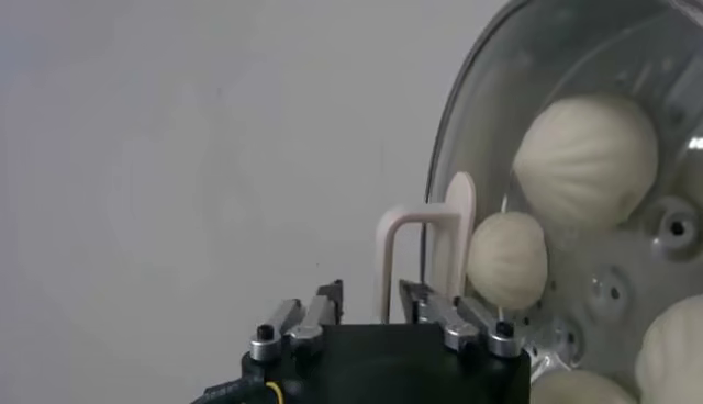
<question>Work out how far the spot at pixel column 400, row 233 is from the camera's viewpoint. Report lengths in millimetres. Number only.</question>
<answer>508</answer>
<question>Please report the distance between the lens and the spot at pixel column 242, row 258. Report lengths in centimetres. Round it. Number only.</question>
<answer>50</answer>
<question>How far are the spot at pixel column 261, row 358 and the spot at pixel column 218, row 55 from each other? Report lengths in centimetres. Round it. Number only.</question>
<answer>41</answer>
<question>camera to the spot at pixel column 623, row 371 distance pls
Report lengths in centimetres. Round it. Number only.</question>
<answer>19</answer>
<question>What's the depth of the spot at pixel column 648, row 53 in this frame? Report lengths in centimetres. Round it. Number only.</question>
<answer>18</answer>
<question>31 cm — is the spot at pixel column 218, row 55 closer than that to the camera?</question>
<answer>No</answer>
